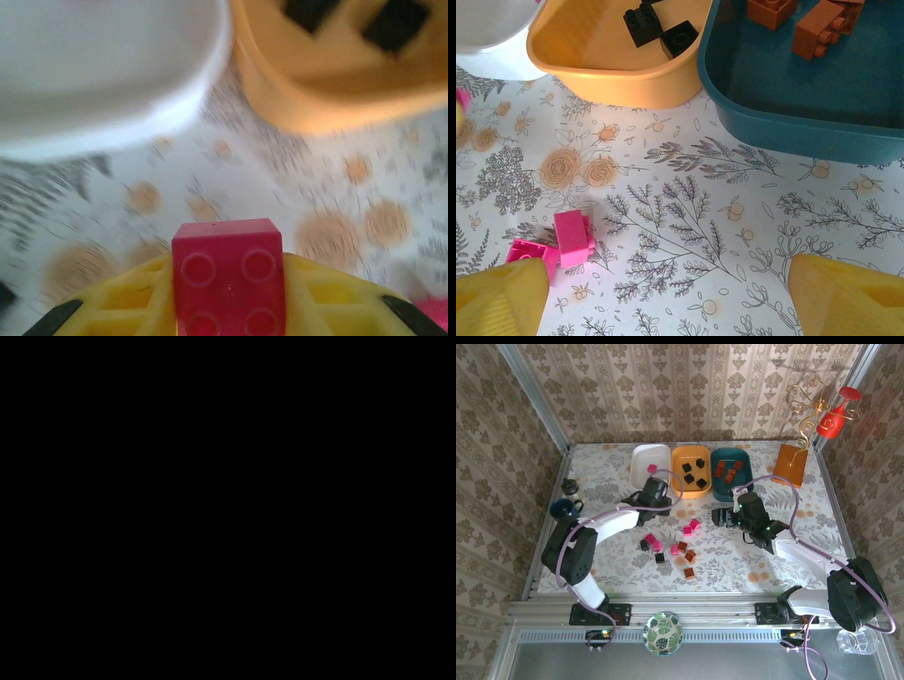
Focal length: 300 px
How far are the tips of the gripper jaws from the pink lego at pixel 572,239 (centimetres)?
Answer: 13.1 cm
